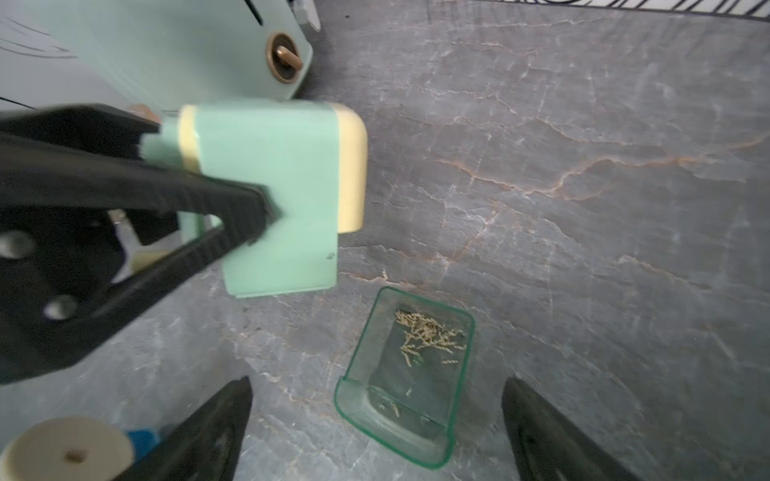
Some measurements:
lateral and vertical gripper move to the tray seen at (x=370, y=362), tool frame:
0.5 cm left, 4.5 cm down
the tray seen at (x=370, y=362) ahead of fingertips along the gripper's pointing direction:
5.0 cm
